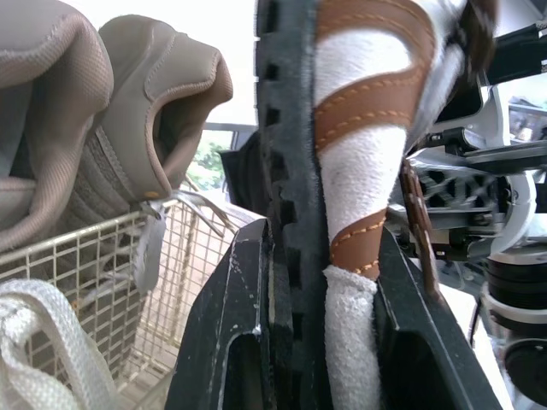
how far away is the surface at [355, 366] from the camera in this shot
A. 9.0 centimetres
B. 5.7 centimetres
B
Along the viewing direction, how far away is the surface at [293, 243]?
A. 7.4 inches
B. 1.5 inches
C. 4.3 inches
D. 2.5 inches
D
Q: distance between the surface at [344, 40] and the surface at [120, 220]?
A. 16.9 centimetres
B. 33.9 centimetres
A
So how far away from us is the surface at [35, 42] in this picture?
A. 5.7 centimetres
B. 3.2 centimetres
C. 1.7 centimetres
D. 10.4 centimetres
D
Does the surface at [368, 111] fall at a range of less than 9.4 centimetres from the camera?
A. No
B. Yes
B
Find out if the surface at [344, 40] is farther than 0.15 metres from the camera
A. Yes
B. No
B
